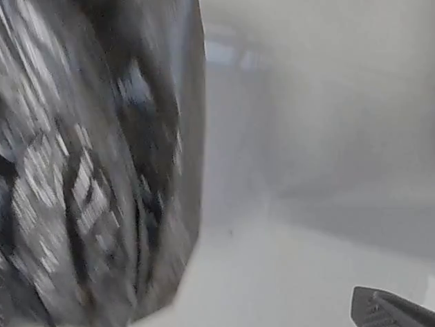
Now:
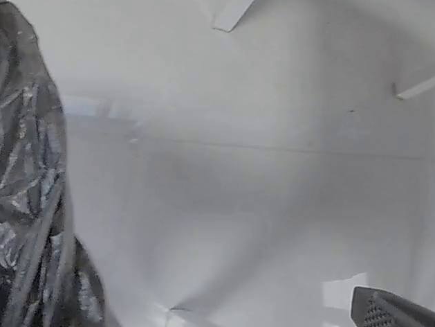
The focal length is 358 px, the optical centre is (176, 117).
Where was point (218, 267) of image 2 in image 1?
[325, 172]
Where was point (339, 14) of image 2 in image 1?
out of view
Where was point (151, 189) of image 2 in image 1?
[275, 92]
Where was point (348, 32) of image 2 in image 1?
out of view
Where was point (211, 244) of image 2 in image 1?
[323, 151]
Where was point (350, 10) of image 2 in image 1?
out of view
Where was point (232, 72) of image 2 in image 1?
[361, 1]
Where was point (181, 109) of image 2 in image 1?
[310, 27]
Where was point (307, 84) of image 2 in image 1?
[433, 22]
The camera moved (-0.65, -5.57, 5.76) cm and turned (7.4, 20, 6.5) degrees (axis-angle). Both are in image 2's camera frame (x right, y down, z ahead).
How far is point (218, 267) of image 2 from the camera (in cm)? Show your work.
Match in image 1: (325, 172)
Lens distortion: too large to triangulate
Depth ≈ 37.0 cm
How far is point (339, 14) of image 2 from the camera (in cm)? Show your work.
Match in image 1: out of view, so can't triangulate
Depth ≈ 56.3 cm
